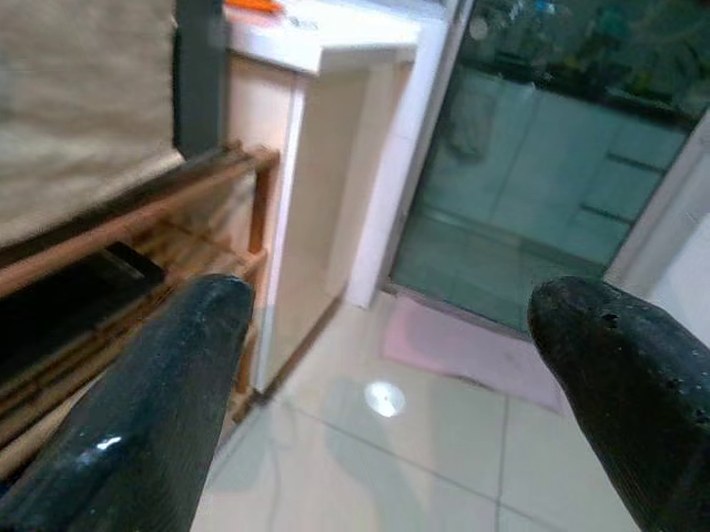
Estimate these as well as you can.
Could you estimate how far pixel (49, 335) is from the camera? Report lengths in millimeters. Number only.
466
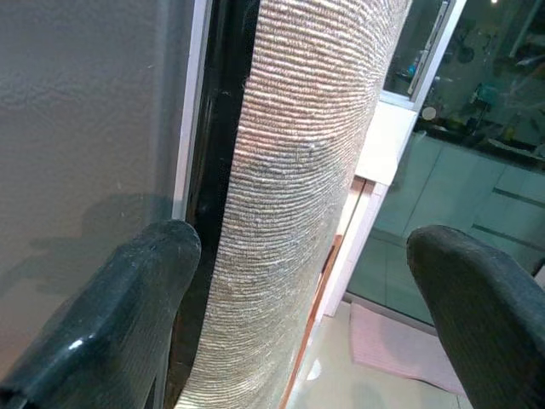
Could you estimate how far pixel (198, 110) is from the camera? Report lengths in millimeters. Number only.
99
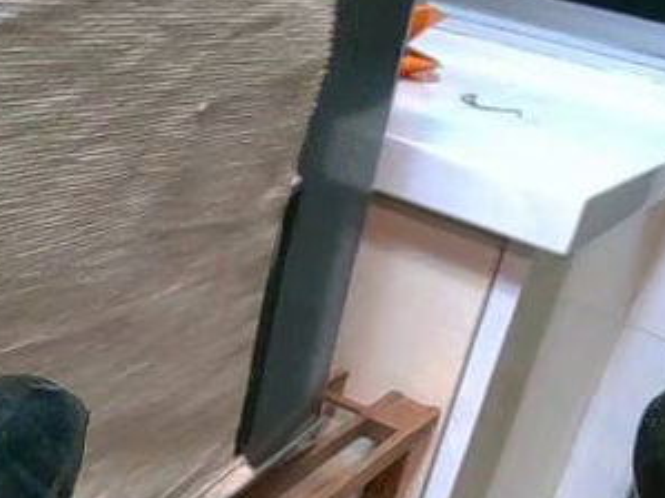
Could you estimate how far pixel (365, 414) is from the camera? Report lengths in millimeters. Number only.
547
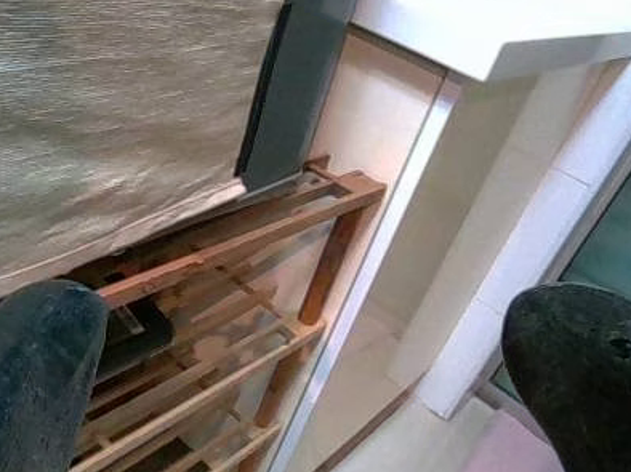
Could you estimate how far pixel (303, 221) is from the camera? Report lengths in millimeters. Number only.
525
